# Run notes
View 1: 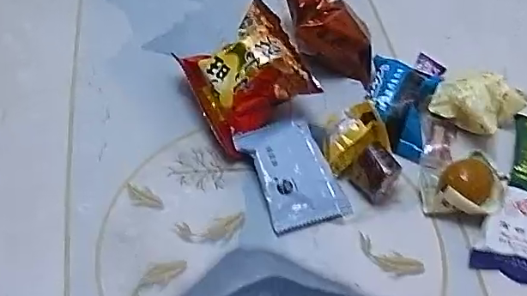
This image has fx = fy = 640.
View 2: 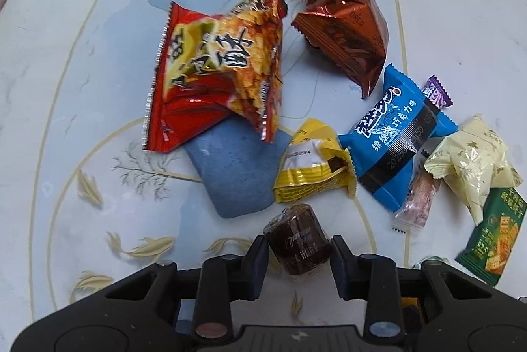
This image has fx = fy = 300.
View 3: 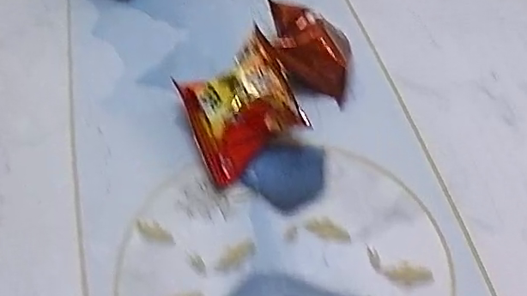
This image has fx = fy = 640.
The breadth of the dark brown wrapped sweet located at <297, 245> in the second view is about 2.6 centimeters.
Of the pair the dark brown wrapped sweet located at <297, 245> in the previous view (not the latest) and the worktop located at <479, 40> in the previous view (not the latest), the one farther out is the worktop.
